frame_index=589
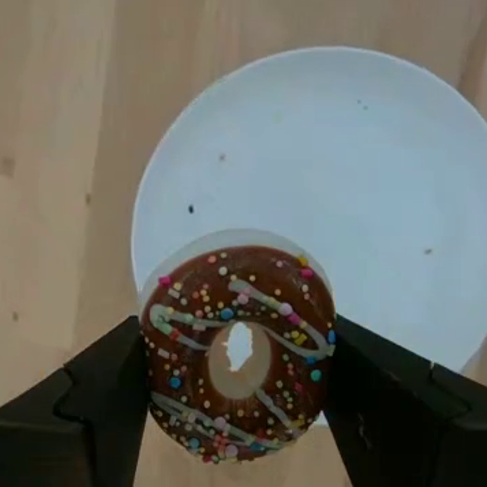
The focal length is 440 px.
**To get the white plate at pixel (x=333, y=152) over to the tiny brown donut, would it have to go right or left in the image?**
left

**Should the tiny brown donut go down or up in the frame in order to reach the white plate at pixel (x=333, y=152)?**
up

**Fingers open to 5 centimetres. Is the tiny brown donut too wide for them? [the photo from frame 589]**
no

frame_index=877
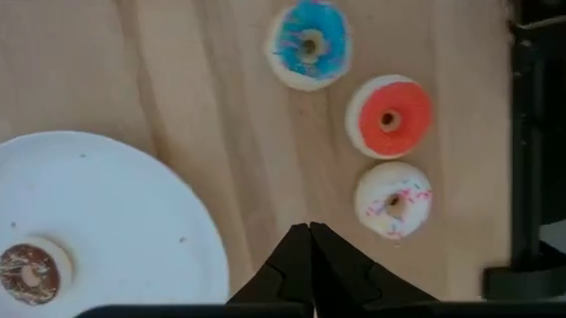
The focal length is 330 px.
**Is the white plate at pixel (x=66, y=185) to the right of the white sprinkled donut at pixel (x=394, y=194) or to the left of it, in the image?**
left

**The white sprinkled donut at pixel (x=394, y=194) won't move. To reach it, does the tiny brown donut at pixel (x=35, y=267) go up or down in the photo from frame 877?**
up

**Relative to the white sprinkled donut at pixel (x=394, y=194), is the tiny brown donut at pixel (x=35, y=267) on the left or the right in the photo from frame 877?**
left

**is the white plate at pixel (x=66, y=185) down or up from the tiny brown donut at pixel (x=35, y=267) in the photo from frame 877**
up

